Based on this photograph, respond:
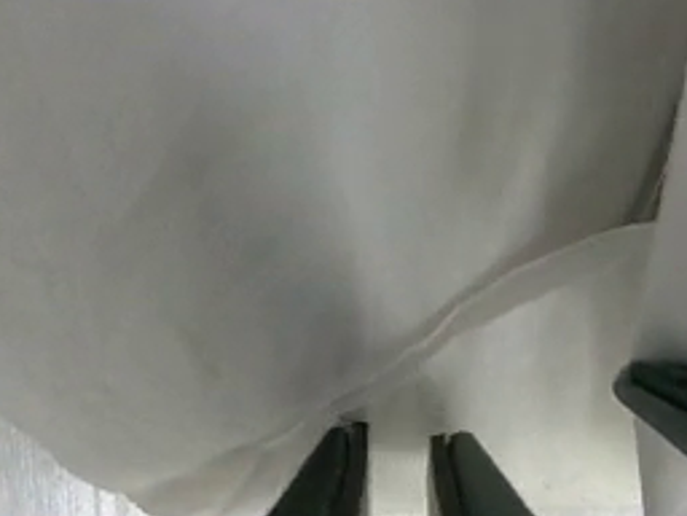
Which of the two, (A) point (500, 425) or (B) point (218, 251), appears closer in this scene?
(B) point (218, 251)

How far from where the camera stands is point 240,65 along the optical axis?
115mm

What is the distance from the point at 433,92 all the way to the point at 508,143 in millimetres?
13

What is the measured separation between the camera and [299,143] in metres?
0.12

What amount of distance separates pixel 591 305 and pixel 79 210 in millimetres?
71

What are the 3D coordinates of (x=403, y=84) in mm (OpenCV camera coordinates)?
(7, -19, 121)

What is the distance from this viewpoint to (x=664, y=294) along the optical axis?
0.395 ft

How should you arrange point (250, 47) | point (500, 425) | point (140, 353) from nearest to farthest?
point (250, 47), point (140, 353), point (500, 425)

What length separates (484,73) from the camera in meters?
0.12

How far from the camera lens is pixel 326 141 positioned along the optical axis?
123mm

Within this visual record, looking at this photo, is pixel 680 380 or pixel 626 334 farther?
pixel 626 334

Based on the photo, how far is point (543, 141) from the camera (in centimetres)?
13.0

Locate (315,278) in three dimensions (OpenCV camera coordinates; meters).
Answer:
(-0.003, 0.003, 0.135)

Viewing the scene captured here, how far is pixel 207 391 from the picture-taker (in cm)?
14.2

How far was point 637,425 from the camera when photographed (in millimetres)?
160

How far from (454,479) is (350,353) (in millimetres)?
29

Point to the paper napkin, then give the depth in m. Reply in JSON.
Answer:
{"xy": [175, 84], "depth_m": 0.115}
